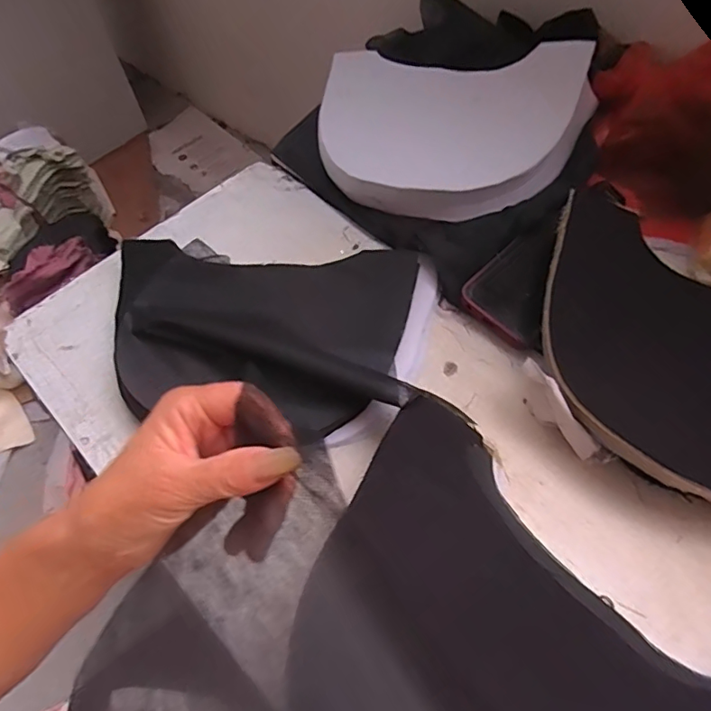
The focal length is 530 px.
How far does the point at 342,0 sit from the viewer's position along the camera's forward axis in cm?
140.5

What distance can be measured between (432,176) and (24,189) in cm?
83.6

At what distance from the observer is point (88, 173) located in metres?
1.040

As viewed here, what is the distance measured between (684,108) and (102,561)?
60.9cm

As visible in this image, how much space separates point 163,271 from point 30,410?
2.044 ft

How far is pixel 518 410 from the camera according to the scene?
0.434 metres

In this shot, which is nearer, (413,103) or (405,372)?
(405,372)

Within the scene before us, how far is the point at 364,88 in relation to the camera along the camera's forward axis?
56.0cm

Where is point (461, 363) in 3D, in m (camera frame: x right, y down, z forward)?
(0.093, 0.007, 0.461)

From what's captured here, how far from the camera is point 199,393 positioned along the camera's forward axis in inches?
9.74

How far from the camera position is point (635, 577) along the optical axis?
0.365 m

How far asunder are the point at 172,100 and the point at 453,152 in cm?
114.9

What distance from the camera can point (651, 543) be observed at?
0.377m

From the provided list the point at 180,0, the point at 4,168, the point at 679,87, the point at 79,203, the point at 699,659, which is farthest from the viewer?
the point at 180,0

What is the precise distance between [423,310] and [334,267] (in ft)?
0.301

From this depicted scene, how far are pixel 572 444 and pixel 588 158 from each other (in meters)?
0.305

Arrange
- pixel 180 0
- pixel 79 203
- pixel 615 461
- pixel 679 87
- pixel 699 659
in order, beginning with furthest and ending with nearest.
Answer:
pixel 180 0, pixel 79 203, pixel 679 87, pixel 615 461, pixel 699 659

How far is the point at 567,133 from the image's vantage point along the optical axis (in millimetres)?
526

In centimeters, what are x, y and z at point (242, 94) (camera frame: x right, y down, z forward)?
(-31.9, -73.5, 148.0)

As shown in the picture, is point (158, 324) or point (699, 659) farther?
point (158, 324)

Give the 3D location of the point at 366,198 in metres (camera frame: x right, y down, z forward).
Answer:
(0.011, -0.158, 0.530)

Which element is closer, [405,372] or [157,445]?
[157,445]

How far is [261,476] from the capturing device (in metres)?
0.224
